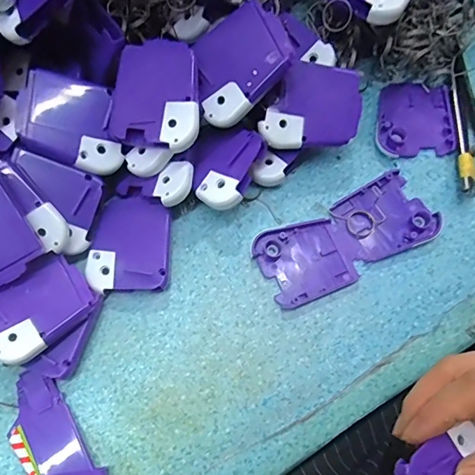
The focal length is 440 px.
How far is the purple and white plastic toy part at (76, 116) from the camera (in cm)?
26.5
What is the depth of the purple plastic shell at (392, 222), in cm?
29.4
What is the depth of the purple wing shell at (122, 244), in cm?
28.6
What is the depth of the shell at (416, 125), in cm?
31.1
